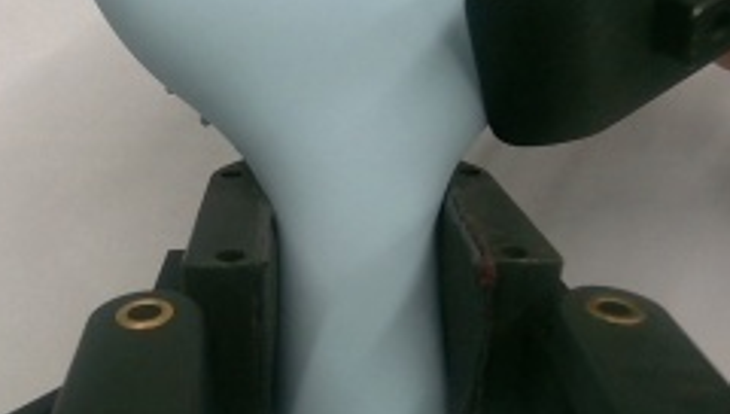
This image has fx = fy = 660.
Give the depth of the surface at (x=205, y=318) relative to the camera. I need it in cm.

Estimated at 7.8 cm.

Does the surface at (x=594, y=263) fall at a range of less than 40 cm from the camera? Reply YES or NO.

YES.

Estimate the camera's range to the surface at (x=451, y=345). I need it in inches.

Approximately 3.6 in.

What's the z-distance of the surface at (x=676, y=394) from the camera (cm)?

The depth is 6.6 cm.

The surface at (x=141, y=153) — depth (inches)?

I'd estimate 7.5 in.

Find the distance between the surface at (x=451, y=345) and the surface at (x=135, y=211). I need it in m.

My estimate is 0.118 m.

